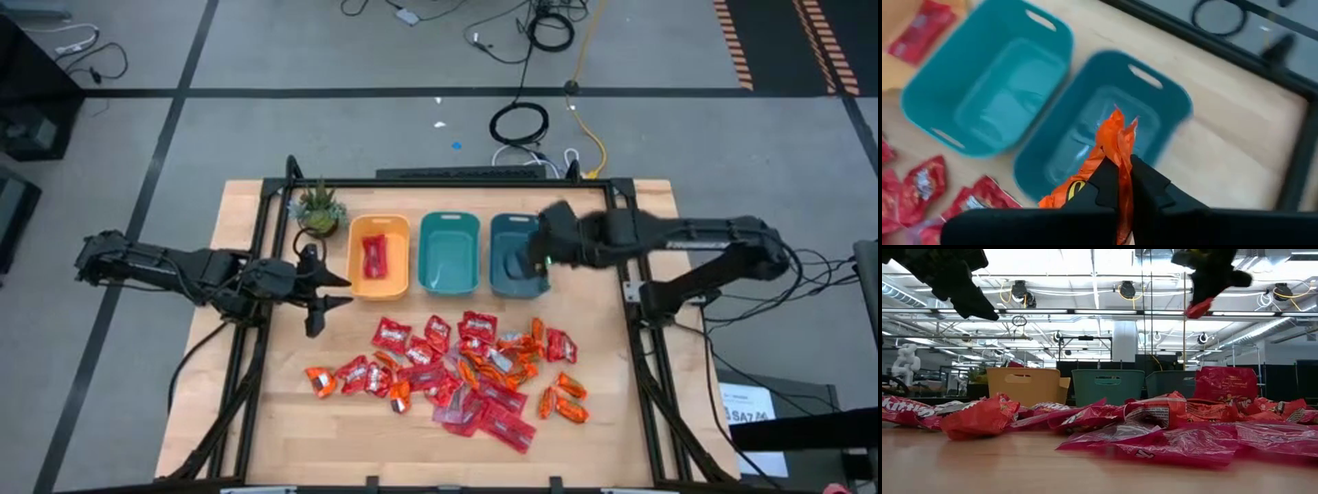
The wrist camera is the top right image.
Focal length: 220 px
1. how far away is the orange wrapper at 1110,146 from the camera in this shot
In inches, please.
Maybe 3.7 in.
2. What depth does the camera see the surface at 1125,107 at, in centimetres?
Looks like 33.6 cm.
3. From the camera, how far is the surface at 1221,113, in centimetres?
Approximately 34.1 cm.
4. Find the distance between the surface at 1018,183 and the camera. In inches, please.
The depth is 9.1 in.
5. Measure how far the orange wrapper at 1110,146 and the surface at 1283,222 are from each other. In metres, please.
It's about 0.065 m.
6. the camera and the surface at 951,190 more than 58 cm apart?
No
